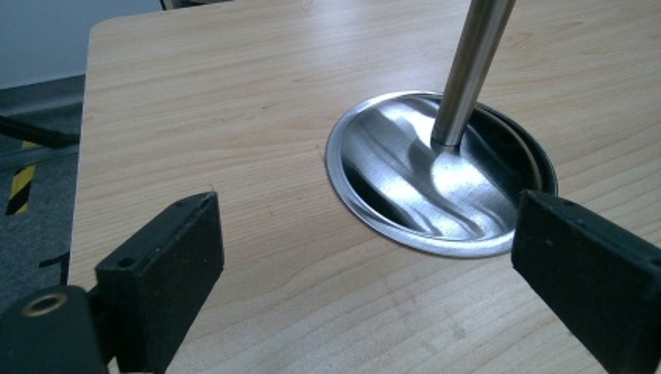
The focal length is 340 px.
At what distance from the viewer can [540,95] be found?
0.275 metres

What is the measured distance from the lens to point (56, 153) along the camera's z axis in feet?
3.473

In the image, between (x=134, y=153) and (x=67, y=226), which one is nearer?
(x=134, y=153)

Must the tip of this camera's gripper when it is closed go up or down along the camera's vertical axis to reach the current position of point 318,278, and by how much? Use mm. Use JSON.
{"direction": "down", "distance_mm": 39}

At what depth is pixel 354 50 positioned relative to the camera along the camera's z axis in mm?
316

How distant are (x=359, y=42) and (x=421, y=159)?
0.545 ft

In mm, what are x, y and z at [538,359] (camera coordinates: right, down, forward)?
(91, 76, 147)

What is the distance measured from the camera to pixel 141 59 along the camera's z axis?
0.301m

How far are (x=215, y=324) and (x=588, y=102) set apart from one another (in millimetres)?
314

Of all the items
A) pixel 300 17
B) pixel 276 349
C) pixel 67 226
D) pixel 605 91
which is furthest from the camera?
pixel 67 226

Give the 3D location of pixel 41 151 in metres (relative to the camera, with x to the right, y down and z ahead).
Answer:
(-0.906, -0.110, 1.049)

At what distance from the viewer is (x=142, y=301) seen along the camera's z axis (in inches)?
2.40

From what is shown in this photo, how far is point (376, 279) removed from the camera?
0.561 feet

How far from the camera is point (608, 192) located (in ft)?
0.688

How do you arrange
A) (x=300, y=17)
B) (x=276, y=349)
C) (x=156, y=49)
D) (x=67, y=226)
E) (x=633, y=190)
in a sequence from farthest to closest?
(x=67, y=226), (x=300, y=17), (x=156, y=49), (x=633, y=190), (x=276, y=349)

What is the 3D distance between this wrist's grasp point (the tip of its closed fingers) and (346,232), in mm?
77

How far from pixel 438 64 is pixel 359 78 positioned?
7.6 cm

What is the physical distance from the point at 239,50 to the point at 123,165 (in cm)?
15.5

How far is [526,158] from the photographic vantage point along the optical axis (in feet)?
0.723

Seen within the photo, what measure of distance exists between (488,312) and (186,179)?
18.6cm

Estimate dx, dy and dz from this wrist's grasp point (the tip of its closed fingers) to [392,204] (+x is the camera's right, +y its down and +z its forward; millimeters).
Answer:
(25, 3, 82)

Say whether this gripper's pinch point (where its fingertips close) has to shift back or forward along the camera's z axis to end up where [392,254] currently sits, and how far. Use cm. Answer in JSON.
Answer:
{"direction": "forward", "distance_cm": 6.7}

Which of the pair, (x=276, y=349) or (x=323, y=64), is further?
(x=323, y=64)

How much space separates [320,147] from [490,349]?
0.497 feet

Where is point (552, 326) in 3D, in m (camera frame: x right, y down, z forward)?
(0.103, 0.065, 0.156)

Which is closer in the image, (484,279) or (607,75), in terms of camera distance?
(484,279)

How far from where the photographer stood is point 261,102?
0.264 meters
